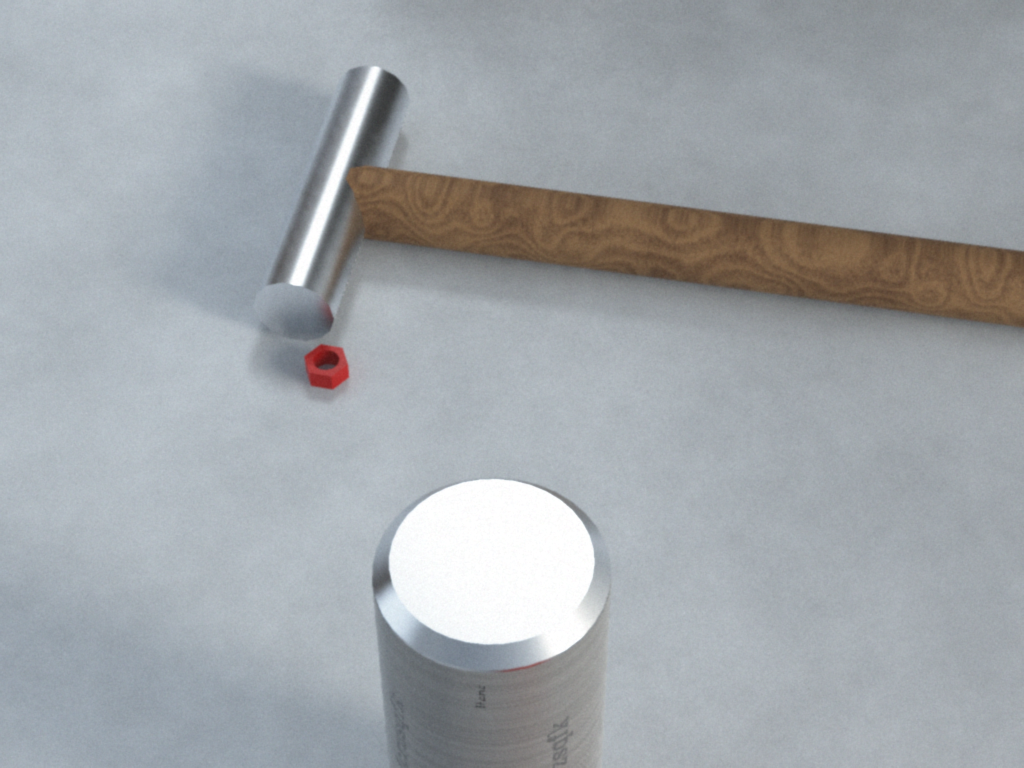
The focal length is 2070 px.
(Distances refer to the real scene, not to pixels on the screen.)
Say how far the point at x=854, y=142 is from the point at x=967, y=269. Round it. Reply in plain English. From the point at x=854, y=142 to the point at x=967, y=269 it is 4 in.
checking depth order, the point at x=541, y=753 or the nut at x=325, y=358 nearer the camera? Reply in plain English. Of the point at x=541, y=753 and the nut at x=325, y=358, nearest the camera position is the point at x=541, y=753.
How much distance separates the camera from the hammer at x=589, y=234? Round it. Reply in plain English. Measured from the camera, the hammer at x=589, y=234 is 27 in away.
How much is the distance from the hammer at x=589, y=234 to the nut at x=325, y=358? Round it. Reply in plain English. The hammer at x=589, y=234 and the nut at x=325, y=358 are 4 in apart.
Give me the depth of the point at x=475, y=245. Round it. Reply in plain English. Relative to the camera, the point at x=475, y=245 sits at a depth of 27 in.
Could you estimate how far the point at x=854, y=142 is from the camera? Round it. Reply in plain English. In this image, the depth of the point at x=854, y=142 is roughly 29 in.
